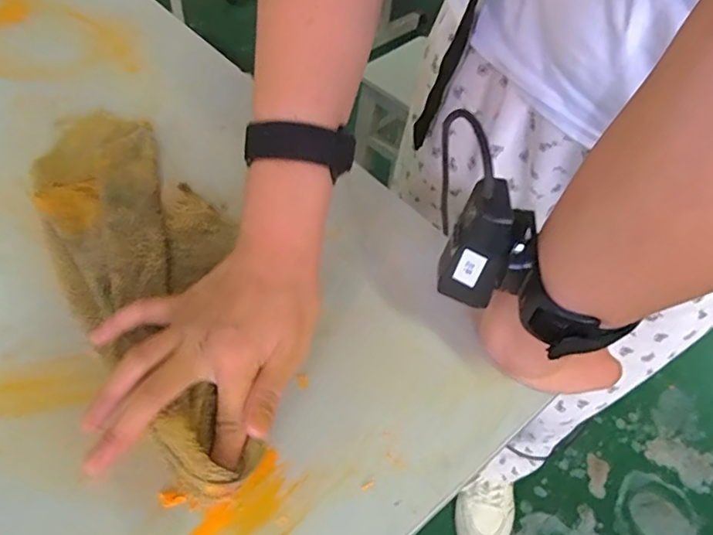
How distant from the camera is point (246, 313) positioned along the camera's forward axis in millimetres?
305

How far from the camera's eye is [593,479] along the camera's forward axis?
1.08m

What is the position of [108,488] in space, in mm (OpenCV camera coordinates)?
(-133, 119, 292)

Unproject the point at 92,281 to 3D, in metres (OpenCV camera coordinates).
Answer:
(-0.181, 0.009, 0.373)

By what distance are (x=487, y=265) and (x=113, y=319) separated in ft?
0.72

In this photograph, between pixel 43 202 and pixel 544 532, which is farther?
pixel 544 532

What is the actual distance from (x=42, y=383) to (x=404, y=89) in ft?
1.54

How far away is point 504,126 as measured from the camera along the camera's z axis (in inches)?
18.04

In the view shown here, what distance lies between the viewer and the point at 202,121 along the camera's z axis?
52.2 cm

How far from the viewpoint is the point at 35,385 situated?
1.080 feet

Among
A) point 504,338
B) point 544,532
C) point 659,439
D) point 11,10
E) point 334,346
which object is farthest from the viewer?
point 659,439

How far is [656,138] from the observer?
0.18 metres

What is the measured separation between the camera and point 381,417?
1.120 ft

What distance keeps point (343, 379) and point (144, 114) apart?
0.34m

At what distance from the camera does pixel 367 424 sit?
33.9cm

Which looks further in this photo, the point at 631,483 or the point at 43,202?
the point at 631,483

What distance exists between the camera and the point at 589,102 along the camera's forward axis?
362mm

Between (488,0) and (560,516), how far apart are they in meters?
0.98

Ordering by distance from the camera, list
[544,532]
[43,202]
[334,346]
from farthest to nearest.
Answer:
[544,532] > [43,202] > [334,346]

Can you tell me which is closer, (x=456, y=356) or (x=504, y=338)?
(x=504, y=338)

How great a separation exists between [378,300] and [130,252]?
0.579ft

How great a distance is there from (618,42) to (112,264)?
347 mm

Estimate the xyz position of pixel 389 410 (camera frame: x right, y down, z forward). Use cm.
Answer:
(2.1, 9.1, 34.5)
